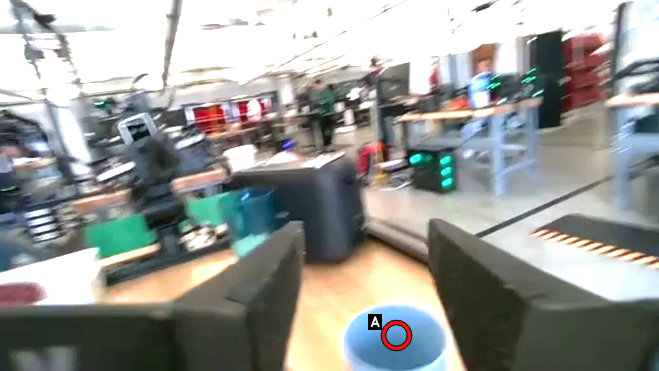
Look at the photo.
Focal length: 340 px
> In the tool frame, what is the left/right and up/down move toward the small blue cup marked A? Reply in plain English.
46 mm right and 163 mm down to line up with the small blue cup marked A.
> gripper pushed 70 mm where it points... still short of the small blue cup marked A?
Yes.
